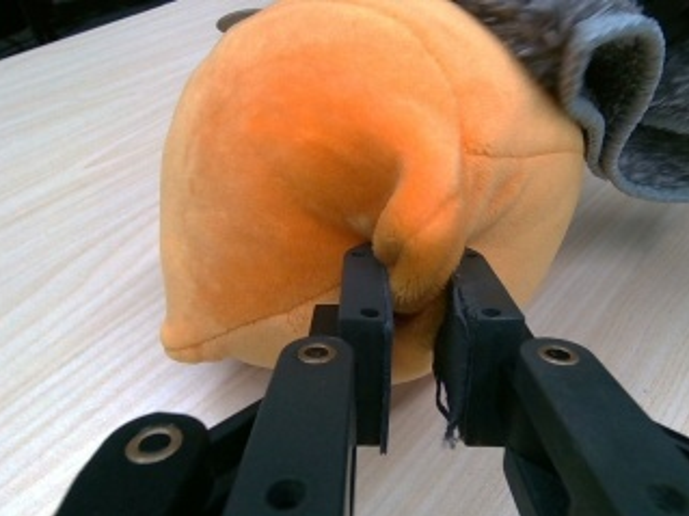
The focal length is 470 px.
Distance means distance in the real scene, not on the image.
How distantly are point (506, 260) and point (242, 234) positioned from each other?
6.6 cm

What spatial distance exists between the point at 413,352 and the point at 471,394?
2.5 cm

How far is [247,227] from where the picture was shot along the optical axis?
0.366 ft

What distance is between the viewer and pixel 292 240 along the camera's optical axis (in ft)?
0.350

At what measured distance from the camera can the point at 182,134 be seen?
0.119 meters

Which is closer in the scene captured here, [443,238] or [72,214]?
[443,238]

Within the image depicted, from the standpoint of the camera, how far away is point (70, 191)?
24.7 centimetres

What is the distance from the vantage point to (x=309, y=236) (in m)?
0.105

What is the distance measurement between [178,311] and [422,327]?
7.7 cm

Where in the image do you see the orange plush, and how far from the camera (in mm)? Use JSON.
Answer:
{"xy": [344, 163], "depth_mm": 113}

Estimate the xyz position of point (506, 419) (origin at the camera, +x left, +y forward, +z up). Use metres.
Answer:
(-0.027, 0.077, -0.027)

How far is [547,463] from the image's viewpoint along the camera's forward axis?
67 millimetres

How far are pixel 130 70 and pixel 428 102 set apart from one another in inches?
11.62

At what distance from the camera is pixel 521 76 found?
0.121 meters

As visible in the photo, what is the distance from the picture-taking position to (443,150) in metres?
0.091

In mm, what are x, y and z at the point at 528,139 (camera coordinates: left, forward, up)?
(-47, 117, 30)

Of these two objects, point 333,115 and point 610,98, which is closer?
point 333,115
